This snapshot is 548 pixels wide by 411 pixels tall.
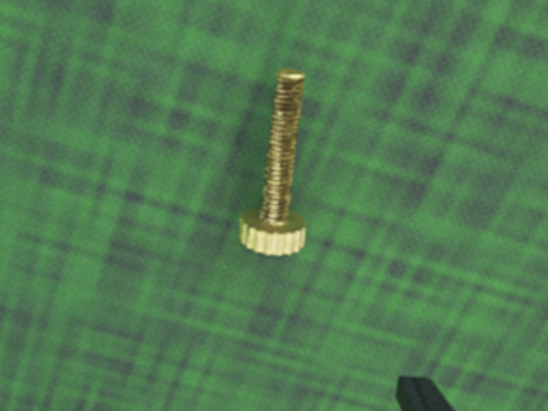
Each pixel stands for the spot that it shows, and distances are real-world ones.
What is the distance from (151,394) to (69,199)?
78 millimetres

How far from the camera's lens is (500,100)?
0.22 m

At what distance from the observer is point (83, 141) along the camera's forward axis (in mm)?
207

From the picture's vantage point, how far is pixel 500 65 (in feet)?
0.70

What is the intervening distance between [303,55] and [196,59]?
30 millimetres

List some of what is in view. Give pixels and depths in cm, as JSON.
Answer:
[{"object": "bolt", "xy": [274, 218], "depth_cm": 21.0}]

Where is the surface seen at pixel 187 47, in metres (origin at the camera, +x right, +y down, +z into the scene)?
(-0.024, -0.044, 0.200)

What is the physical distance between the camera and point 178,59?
201mm

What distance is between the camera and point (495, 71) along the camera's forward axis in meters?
0.21

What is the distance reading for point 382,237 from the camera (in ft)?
0.76

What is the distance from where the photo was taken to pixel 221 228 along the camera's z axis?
0.735ft

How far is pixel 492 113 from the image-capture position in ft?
0.72

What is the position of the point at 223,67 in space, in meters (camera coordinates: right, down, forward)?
(-0.014, -0.039, 0.203)
